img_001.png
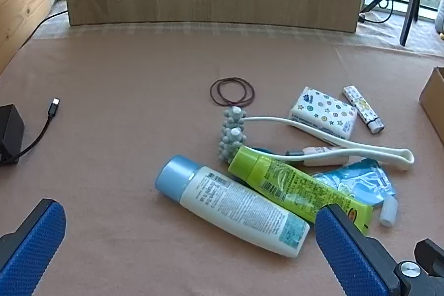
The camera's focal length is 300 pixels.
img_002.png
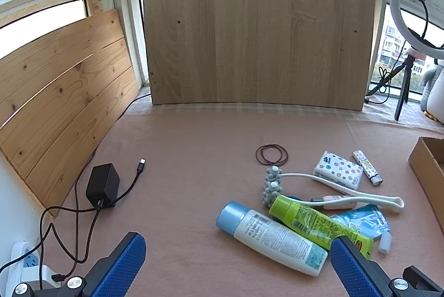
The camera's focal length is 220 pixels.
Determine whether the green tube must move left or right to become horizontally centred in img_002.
left
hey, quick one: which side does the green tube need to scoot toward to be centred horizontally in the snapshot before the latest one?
left
